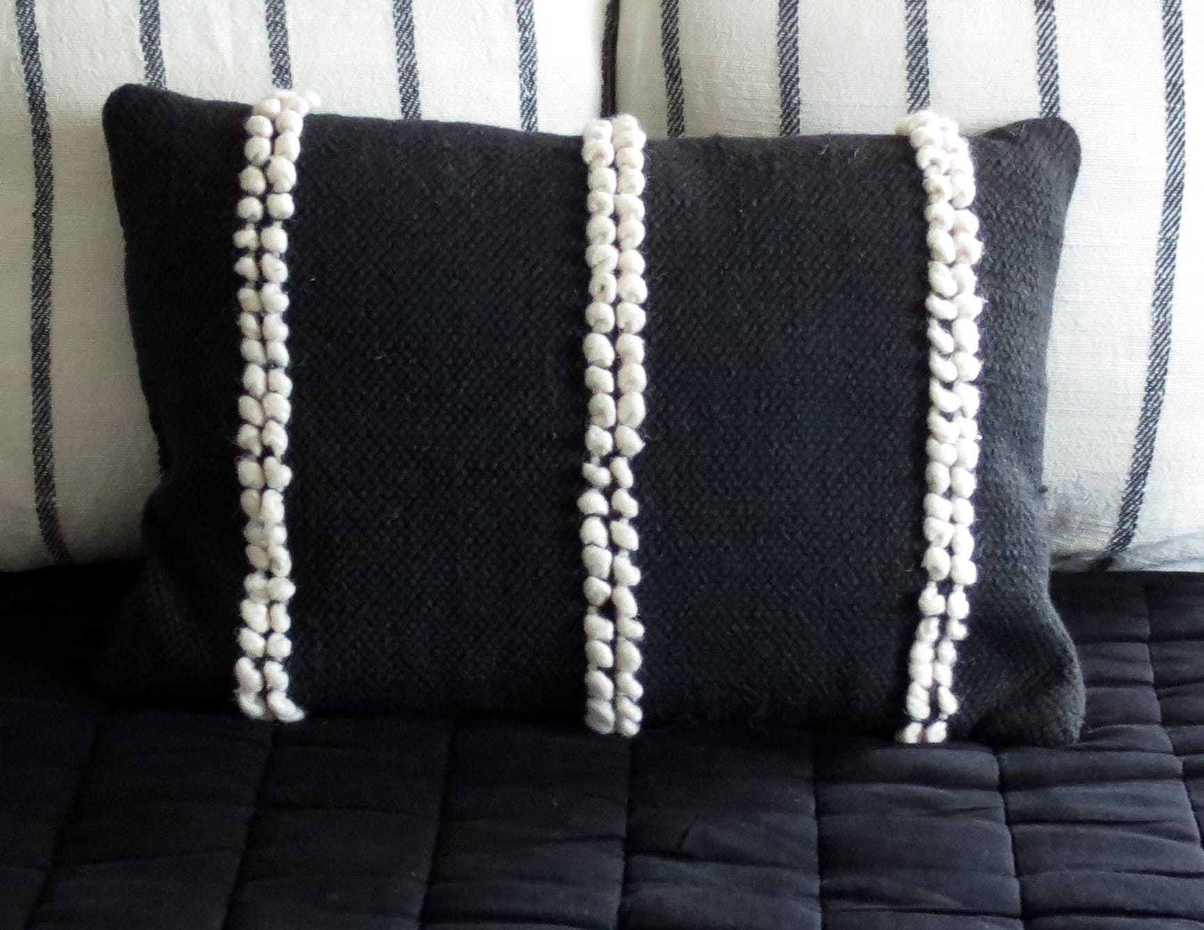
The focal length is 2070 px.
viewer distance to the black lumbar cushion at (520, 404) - 104.7 centimeters
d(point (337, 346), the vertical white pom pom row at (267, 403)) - 4.6 centimeters
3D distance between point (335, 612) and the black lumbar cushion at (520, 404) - 14.5 centimeters
